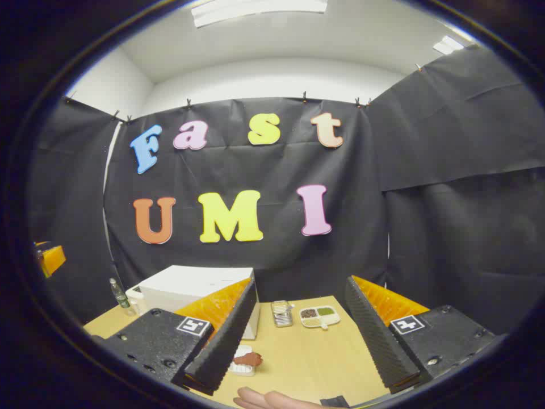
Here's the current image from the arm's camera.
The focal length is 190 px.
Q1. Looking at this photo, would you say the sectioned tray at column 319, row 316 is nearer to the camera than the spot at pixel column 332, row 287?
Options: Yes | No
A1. Yes

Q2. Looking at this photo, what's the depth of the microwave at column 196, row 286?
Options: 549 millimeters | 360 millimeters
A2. 549 millimeters

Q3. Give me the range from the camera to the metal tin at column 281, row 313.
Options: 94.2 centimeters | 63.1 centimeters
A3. 63.1 centimeters

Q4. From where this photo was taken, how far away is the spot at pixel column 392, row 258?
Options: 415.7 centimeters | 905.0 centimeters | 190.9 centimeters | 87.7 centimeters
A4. 87.7 centimeters

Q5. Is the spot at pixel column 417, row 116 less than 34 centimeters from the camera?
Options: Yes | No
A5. No

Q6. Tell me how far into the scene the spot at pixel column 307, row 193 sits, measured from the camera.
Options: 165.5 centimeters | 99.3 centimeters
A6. 99.3 centimeters

